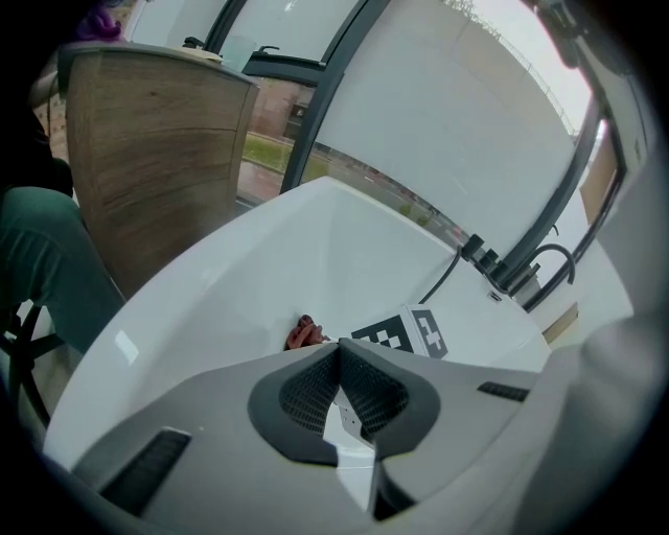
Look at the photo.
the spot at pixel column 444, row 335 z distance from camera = 50 cm
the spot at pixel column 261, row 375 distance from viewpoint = 6 cm
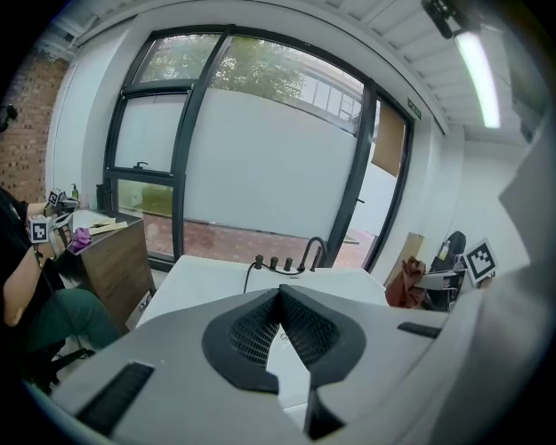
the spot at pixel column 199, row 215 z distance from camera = 112 cm
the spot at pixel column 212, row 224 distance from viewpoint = 117 cm
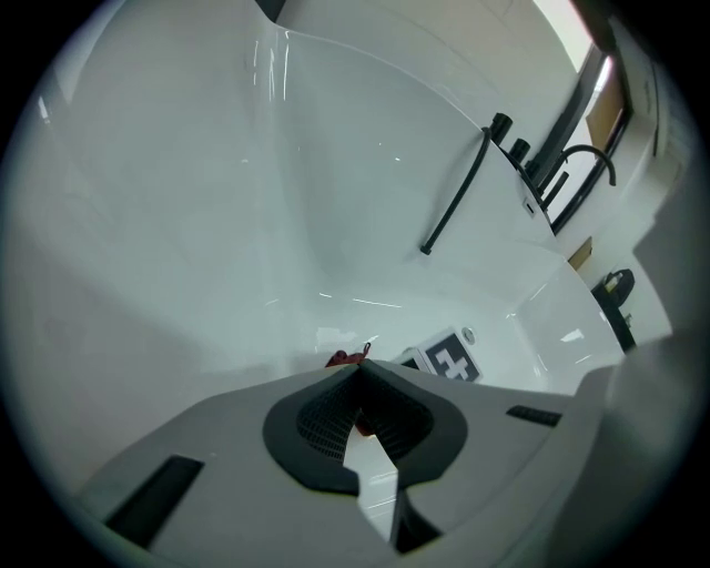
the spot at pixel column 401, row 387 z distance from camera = 7 cm
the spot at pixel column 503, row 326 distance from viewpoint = 57 cm
